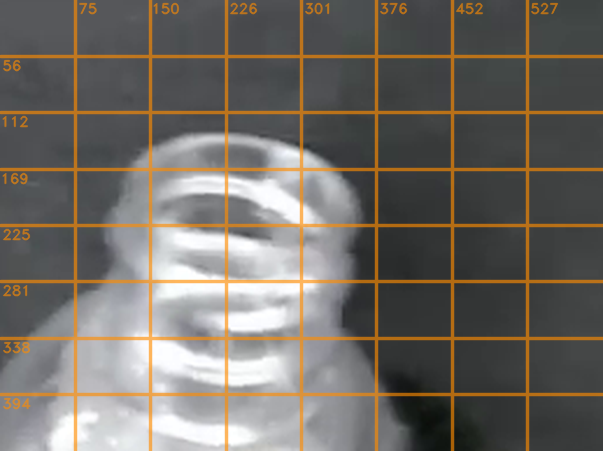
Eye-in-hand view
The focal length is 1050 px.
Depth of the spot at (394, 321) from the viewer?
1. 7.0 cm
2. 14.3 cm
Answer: 2
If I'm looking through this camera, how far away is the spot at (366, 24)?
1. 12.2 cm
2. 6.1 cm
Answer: 1
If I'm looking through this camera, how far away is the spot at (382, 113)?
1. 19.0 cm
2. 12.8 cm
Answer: 2
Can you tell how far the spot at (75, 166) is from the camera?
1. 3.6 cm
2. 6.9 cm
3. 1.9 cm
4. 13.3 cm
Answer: 4
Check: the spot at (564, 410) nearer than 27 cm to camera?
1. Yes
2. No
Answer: 1
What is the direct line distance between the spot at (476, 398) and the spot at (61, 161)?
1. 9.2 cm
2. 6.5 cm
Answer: 2
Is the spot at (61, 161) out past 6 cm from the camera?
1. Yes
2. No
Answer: 1
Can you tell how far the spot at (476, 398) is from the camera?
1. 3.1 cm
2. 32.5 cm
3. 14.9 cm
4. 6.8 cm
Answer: 3
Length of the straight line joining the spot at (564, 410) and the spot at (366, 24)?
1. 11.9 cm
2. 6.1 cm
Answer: 2
